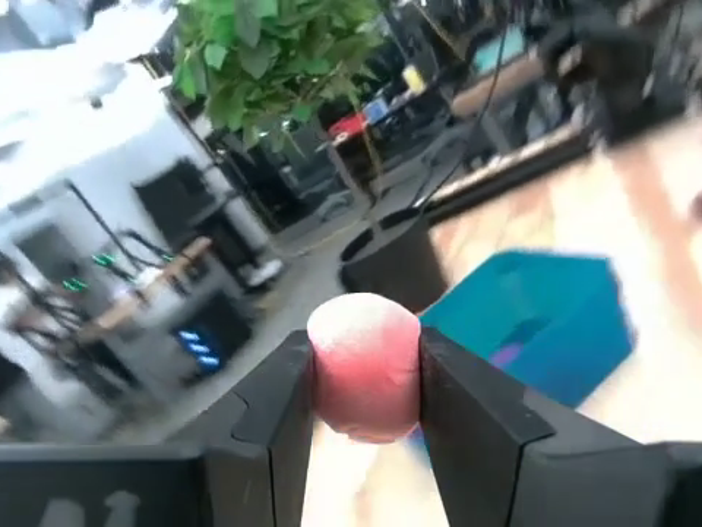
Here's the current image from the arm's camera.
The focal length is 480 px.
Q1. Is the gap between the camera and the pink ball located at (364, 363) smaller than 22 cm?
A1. Yes.

